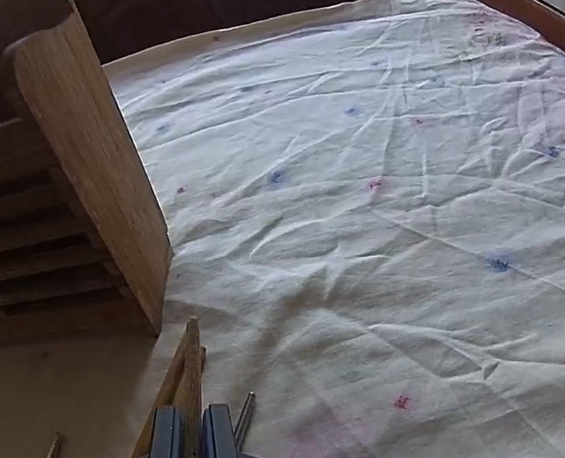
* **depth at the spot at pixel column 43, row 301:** 19.7 cm
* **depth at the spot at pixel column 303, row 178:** 27.3 cm
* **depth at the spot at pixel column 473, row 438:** 15.1 cm
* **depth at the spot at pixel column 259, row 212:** 25.8 cm
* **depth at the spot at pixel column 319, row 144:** 29.6 cm
